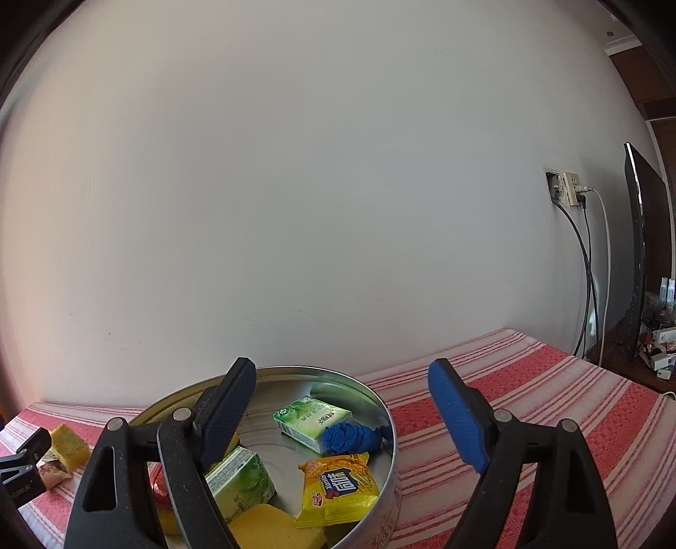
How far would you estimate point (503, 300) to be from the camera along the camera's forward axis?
0.41 metres

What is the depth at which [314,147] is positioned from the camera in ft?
1.04

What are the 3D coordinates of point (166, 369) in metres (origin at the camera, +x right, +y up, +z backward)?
(-0.268, -0.123, -0.324)

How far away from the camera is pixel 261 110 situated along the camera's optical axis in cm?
29.4

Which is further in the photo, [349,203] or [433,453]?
[349,203]

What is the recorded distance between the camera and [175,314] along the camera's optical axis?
31.8cm

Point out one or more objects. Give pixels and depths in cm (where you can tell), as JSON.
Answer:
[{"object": "blue cloth ball", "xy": [351, 437], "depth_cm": 19.5}, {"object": "tin", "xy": [387, 421]}, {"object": "yellow snack bag", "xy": [340, 486], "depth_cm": 14.1}, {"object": "green carton", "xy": [313, 420], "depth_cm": 22.7}]

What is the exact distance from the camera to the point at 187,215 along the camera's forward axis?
30.2 cm

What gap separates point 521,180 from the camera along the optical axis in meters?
0.39

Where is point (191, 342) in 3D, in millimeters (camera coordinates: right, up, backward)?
(-215, -76, -327)

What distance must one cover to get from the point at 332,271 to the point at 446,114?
33.2 cm

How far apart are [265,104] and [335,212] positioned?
0.640ft

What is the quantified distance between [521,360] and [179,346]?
1.631ft

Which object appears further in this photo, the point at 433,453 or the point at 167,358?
the point at 167,358

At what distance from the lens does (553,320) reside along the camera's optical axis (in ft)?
1.50

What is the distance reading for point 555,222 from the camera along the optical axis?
1.381 feet

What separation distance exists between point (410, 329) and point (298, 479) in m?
0.27
